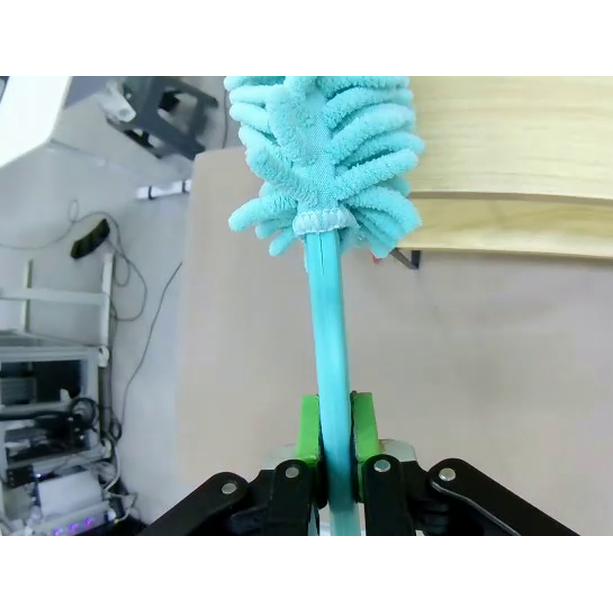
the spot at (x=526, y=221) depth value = 34.0 cm
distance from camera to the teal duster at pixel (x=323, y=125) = 11.0 cm
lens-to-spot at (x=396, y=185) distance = 12.2 cm
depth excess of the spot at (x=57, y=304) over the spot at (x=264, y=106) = 210.7 cm
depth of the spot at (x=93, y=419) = 185.9 cm
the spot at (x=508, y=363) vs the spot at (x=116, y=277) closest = The spot at (x=508, y=363)
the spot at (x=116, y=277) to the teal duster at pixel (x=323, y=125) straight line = 215.7 cm
